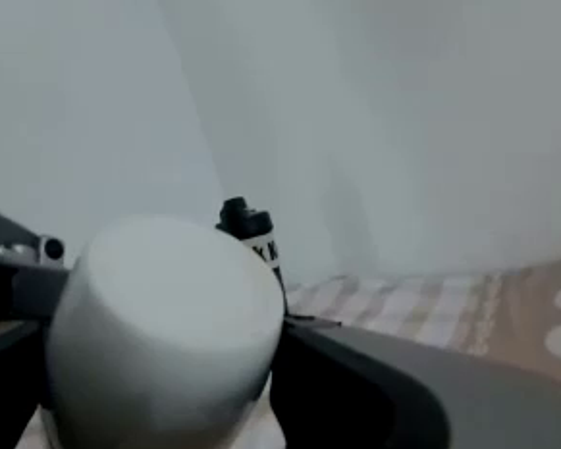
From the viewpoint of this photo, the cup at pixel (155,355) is six centimetres away.
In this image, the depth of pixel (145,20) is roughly seventy centimetres.
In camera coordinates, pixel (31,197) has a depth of forty-four centimetres.
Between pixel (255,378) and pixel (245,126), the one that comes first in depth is pixel (255,378).
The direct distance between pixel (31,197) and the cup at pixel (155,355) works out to sixty-one centimetres.
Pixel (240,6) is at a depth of sixty centimetres.
